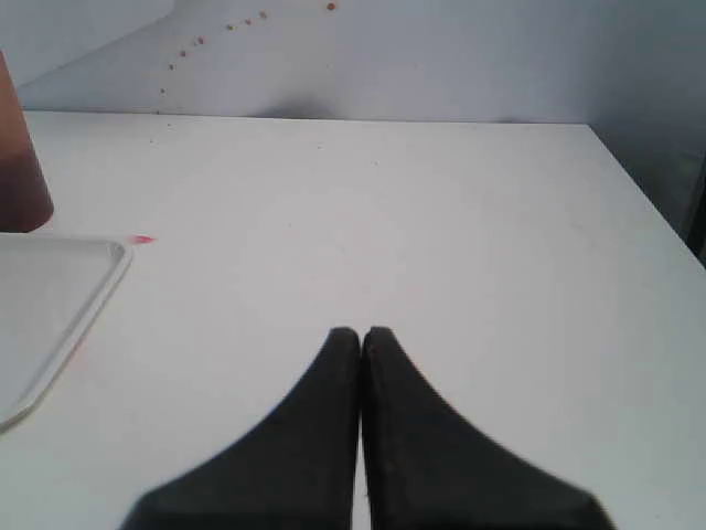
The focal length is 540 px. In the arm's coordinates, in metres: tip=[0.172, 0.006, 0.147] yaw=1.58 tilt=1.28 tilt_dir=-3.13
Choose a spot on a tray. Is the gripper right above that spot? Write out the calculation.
Tray: pixel (56, 309)
Spot straight below the gripper: below the image
Error right in the image: about -0.210 m
Error up in the image: about 0.211 m
Image right, in the arm's axes = (cos(yaw), sin(yaw)) = (cos(1.58), sin(1.58)) = (-0.009, 1.000)
Image up, in the arm's axes = (-sin(yaw), cos(yaw)) = (-1.000, -0.009)
Move = error right * image right + error up * image up = -0.210 * (-0.009, 1.000) + 0.211 * (-1.000, -0.009) = (-0.209, -0.212) m
Goal = tip + move = (0.172, 0.006) + (-0.209, -0.212) = (-0.037, -0.206) m
Distance to move = sqrt((-0.209)^2 + (-0.212)^2) = 0.298 m
Lined up (within 0.02 m)? 0.298 >= 0.02, so no
